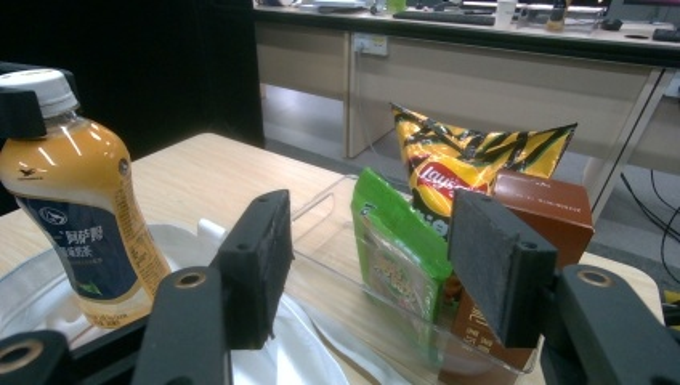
(1) Give me the range from the camera to the green pouch near [396, 247]. (Unit: metres)
Solution: Roughly 0.260 m
(2) For this image, determine the depth of pixel [520, 161]. (Unit: metres)
Solution: Roughly 0.274 m
(3) What's the as-the-crow-flies distance from the green pouch near [396, 247] to the bottle near [80, 199] in metres?
Solution: Roughly 0.200 m
(4) Estimate how far pixel [597, 164] lies from pixel [242, 331] in the physical scene. (Unit: metres)
Solution: Roughly 1.819 m
(5) Need depth of pixel [379, 328] from the camera. (Unit: metres)
Solution: Roughly 0.351 m
(6) please estimate depth for the bottle near [80, 199]
(Unit: metres)
Solution: Roughly 0.187 m
(7) Pixel [178, 109] closer than pixel [89, 289]? (Y/N)
Solution: N
